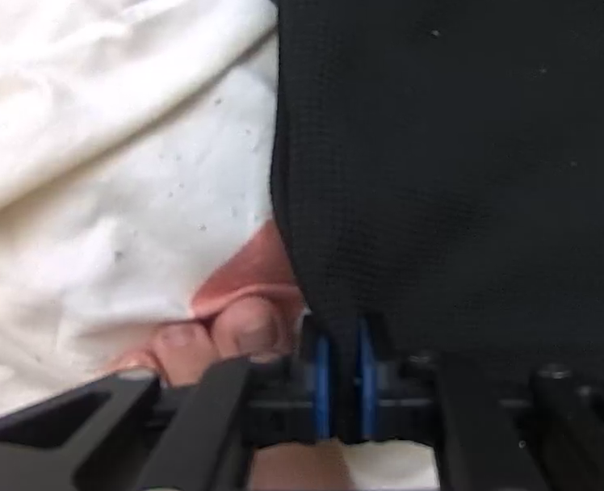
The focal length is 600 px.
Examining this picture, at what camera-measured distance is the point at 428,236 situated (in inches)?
8.17

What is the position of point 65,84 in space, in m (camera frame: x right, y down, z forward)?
(-0.065, -0.043, 0.151)

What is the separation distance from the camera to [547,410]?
8.6cm

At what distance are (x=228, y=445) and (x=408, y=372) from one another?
4.4 cm

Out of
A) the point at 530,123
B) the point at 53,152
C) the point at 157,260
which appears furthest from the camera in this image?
the point at 530,123

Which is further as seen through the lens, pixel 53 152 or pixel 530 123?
pixel 530 123

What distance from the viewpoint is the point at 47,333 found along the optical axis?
158 millimetres

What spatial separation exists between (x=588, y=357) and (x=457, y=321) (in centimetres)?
8.4

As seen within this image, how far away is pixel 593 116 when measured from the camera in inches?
9.57

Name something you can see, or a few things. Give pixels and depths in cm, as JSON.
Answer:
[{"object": "cream sheet", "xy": [4, 40], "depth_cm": 14.4}]

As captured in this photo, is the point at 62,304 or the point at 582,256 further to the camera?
the point at 582,256

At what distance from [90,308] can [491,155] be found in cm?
15.2

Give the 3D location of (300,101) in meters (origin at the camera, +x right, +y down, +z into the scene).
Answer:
(-0.001, -0.043, 0.175)

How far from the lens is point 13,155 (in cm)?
14.4

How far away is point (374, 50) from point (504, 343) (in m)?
0.13

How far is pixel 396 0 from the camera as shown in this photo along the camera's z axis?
0.631ft

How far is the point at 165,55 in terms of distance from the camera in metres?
0.16

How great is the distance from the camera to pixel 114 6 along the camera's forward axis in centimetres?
15.6
